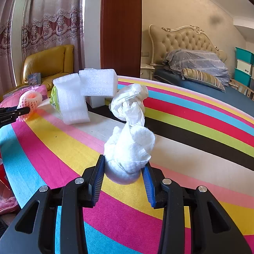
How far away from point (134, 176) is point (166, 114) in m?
0.20

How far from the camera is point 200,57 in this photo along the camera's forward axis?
1339 mm

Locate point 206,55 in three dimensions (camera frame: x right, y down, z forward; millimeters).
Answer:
(1293, -1160, 1363)

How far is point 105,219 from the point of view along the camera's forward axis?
98 millimetres

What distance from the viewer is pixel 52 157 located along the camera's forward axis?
0.16 metres

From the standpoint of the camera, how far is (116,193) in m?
0.12

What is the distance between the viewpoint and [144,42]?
1.59 metres

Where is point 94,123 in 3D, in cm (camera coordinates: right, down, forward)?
(-6.7, -0.8, 23.8)

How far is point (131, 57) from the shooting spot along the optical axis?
71.6cm

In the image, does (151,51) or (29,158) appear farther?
(151,51)

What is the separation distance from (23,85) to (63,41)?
0.86 meters

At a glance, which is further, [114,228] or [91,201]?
[114,228]

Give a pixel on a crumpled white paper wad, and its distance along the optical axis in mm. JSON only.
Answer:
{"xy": [130, 152], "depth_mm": 103}

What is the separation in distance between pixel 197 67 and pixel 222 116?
1.54m

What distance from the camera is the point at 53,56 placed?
1.16 meters

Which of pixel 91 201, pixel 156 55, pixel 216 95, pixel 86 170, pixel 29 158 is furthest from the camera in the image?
pixel 156 55

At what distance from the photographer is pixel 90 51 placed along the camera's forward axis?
131.7 centimetres

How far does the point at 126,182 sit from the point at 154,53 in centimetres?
206.4

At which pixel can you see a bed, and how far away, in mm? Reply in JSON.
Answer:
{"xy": [200, 64], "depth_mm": 1362}
